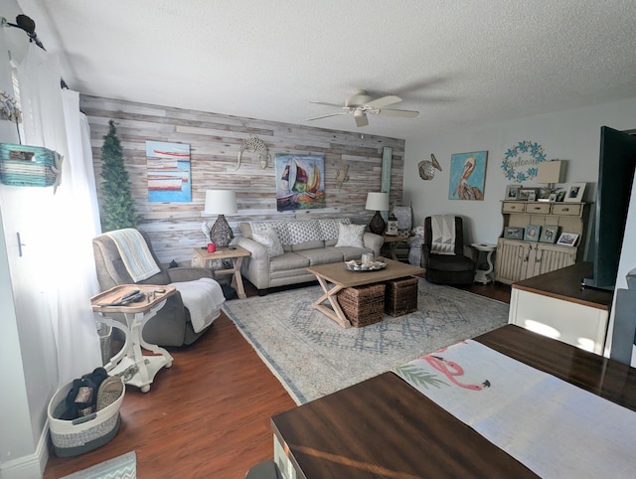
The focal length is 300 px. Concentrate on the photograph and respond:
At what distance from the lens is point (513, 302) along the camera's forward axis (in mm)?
1754

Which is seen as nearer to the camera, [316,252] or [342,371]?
[342,371]

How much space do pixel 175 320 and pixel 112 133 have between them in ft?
7.96

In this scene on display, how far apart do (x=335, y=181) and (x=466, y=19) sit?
3534mm

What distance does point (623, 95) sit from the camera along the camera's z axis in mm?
3107

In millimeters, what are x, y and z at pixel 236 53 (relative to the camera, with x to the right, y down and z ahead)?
(-616, -1401, 2262)

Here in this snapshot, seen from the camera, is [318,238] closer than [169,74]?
No

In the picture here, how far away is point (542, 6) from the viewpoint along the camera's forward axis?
1.67m

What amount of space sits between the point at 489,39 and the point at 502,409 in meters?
2.28

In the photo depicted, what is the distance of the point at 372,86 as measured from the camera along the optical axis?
293 cm

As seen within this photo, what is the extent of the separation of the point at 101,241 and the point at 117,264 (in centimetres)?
24

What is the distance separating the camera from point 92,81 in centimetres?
296

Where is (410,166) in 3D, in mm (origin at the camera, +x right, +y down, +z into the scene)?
(1805, -1419, 5844)

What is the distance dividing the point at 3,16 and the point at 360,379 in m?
2.85

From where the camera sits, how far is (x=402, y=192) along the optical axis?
6105 mm

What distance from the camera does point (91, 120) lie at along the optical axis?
3445 millimetres

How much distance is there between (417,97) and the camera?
326 cm

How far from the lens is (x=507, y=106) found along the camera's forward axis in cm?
355

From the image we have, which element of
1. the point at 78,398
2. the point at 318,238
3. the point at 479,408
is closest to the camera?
the point at 479,408

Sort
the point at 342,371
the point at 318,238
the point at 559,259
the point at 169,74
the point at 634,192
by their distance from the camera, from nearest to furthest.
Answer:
1. the point at 634,192
2. the point at 342,371
3. the point at 169,74
4. the point at 559,259
5. the point at 318,238

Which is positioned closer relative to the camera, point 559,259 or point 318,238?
point 559,259

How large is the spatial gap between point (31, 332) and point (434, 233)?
15.3 ft

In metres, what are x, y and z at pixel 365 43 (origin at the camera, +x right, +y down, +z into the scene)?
(0.33, -1.36, 2.09)
